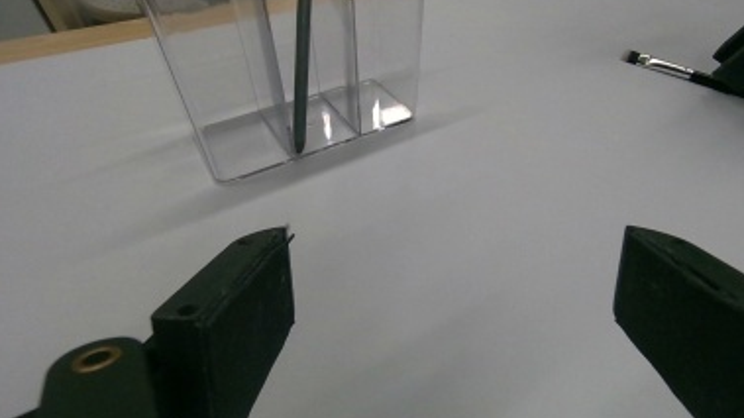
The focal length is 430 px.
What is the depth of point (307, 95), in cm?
21.8
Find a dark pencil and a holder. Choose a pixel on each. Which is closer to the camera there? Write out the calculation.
Dark pencil: pixel (301, 101), depth ≈ 21.8 cm
Holder: pixel (226, 32), depth ≈ 17.7 cm
Depths: 17.7 < 21.8
Answer: holder
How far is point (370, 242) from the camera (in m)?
0.205
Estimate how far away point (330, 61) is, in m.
0.212
